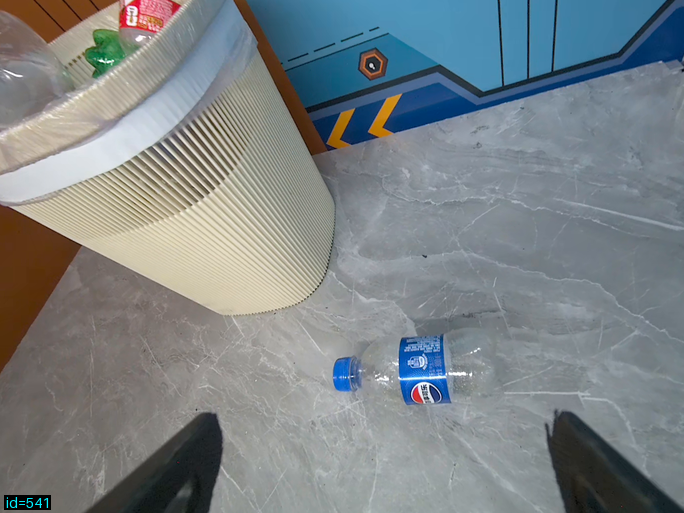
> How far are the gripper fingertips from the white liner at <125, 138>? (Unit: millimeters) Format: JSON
{"answer_mm": 254}
